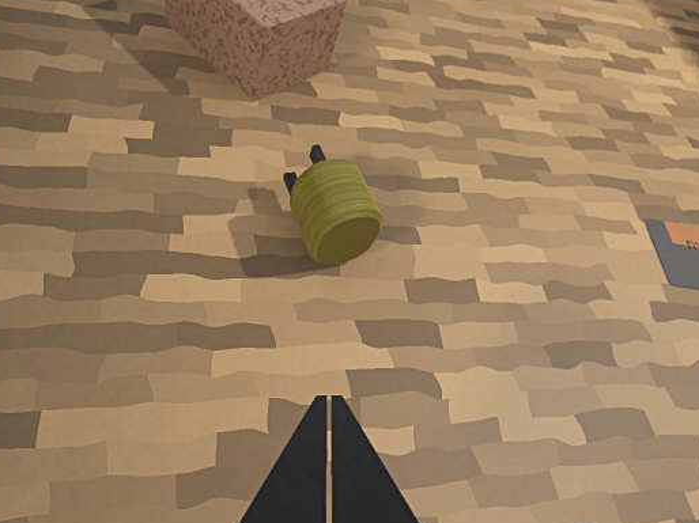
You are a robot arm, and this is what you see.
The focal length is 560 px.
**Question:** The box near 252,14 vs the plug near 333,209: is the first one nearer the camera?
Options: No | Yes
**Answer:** No

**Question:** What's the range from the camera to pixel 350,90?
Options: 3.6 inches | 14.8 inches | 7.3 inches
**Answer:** 14.8 inches

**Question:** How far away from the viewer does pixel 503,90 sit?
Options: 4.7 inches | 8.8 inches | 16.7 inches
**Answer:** 16.7 inches

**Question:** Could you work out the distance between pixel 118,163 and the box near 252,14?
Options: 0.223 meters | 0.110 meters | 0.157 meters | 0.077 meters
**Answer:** 0.110 meters

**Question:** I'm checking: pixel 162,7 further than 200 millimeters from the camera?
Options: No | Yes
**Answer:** Yes

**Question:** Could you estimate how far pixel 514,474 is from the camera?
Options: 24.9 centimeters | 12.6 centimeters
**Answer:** 24.9 centimeters

